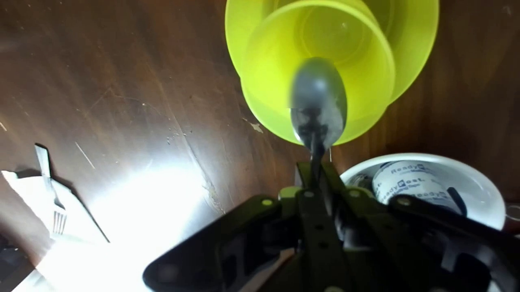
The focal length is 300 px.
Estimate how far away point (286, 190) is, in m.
0.143
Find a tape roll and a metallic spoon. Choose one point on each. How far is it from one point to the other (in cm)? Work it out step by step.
Tape roll: at (410, 184), depth ≈ 22.1 cm
Metallic spoon: at (319, 109), depth ≈ 14.4 cm
Difference in the image plane ≈ 9.4 cm
Depth difference = 22.1 - 14.4 = 7.7 cm
Straight-line distance = √(difference in the image plane² + depth difference²) = √(9.4² + 7.7²) = 12.2 cm
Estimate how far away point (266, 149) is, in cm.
30.8
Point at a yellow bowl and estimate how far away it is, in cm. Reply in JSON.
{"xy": [418, 36], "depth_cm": 18.7}
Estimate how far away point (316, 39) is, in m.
0.227
